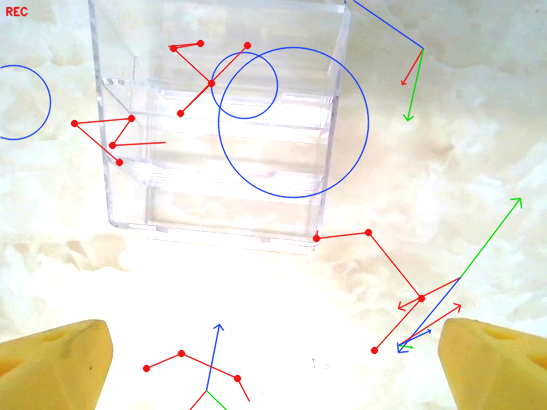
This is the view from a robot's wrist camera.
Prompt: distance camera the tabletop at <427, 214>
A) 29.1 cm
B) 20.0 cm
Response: B

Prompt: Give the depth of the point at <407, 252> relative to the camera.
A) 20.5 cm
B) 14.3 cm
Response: A

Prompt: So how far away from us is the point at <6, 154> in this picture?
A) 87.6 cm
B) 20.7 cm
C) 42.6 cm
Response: B

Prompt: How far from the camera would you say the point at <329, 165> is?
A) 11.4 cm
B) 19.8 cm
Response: B

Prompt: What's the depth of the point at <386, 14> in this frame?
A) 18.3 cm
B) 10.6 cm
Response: A

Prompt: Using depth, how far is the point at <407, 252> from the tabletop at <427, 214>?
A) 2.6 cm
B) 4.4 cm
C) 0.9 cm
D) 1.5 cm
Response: A

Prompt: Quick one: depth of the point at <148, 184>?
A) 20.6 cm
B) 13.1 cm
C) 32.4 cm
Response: A

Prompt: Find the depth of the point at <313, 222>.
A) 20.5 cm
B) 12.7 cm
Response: A

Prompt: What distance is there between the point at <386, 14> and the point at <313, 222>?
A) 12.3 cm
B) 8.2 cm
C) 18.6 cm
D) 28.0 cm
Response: A

